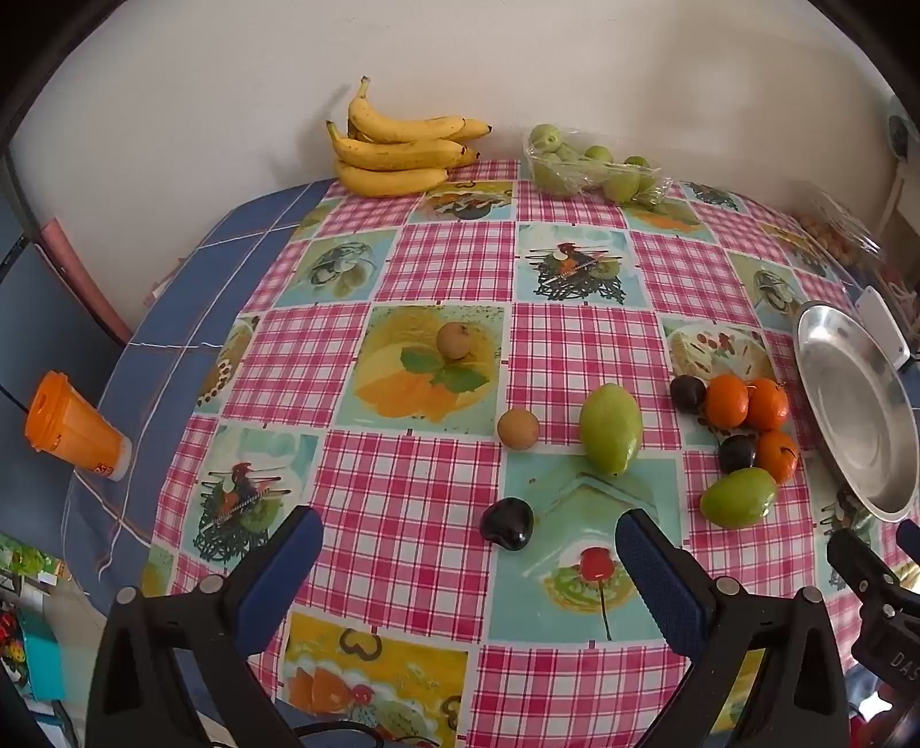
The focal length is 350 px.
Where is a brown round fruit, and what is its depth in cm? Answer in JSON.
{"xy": [518, 427], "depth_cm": 20.1}
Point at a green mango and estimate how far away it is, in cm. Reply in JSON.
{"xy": [611, 416], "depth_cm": 18.3}
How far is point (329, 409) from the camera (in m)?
0.244
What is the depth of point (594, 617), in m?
0.158
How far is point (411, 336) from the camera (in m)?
0.269
